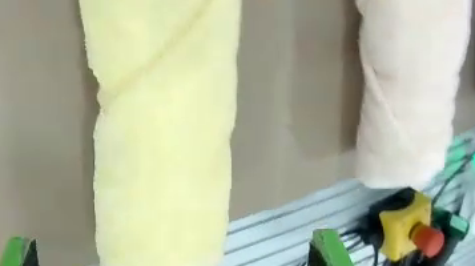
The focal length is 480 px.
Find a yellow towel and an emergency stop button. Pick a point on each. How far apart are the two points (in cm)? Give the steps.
Yellow towel: at (161, 84), depth ≈ 21.7 cm
Emergency stop button: at (414, 232), depth ≈ 60.1 cm
Offset in the image plane ≈ 39.3 cm
Depth offset = 60.1 − 21.7 = 38.4 cm
Total distance = √(offset in the image plane² + depth offset²) = √(39.3² + 38.4²) = 54.9 cm
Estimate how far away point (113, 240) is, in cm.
25.5
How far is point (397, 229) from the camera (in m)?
0.60
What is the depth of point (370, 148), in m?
0.33
